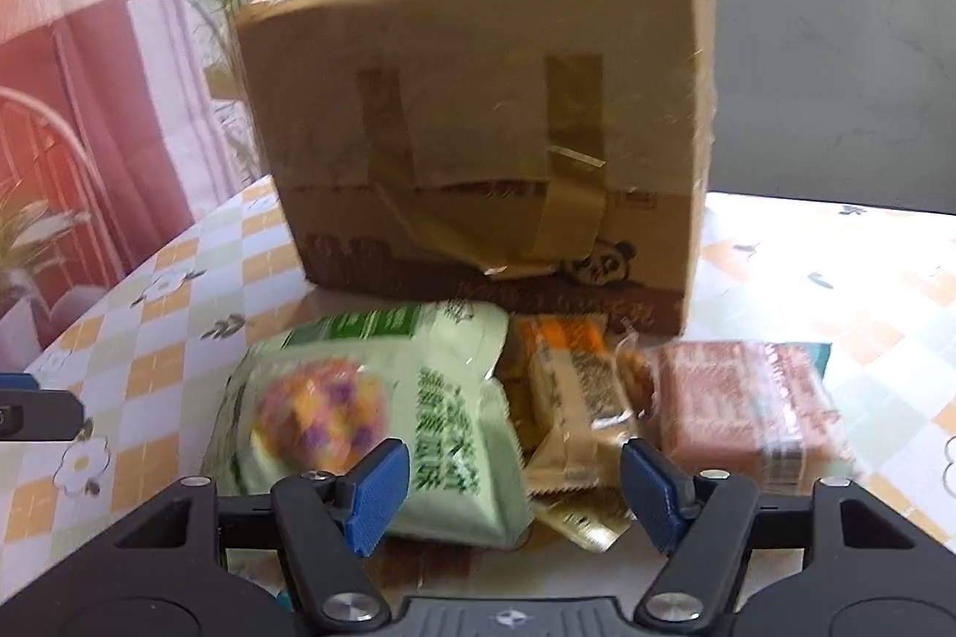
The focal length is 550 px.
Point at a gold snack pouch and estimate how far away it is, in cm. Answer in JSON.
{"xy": [579, 398], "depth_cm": 24.1}
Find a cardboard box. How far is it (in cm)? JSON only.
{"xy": [497, 128], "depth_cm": 27.5}
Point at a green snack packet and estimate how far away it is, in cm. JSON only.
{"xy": [419, 361], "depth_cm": 21.6}
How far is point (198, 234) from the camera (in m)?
0.556
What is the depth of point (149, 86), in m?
0.516
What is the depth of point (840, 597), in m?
0.052
